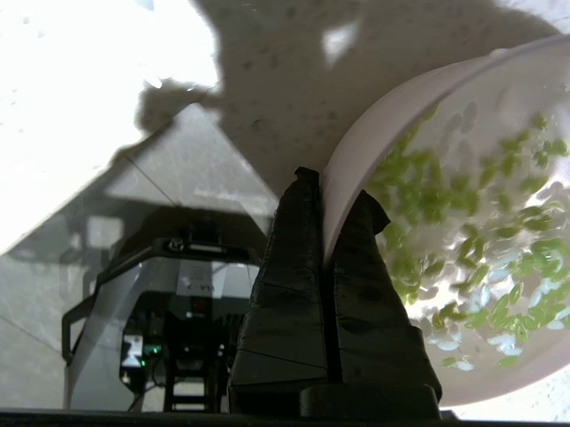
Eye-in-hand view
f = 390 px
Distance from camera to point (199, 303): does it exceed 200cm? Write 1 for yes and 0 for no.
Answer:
0
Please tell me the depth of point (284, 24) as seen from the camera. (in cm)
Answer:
11.9cm.
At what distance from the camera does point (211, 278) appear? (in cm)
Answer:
81.5cm.
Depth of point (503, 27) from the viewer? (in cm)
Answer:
13.8cm.
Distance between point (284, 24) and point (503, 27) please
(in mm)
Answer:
81mm.
